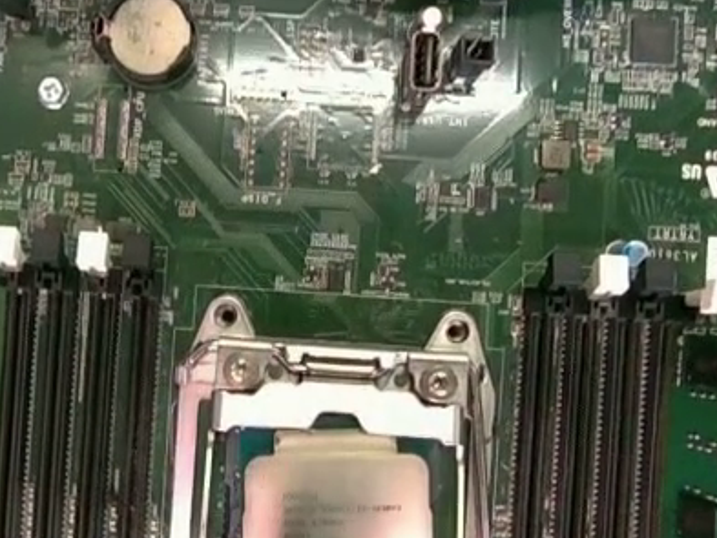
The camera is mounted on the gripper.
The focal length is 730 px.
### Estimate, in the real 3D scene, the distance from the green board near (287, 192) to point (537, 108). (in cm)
The distance is about 6.4 centimeters.

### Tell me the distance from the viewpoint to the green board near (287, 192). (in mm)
Around 177 millimeters.

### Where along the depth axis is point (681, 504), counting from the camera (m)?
Point (681, 504) sits about 0.168 meters away.

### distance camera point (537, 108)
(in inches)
Point (537, 108) sits about 7.3 inches away.

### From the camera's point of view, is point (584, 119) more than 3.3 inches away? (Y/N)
Y

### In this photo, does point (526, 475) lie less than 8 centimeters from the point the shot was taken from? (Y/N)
N

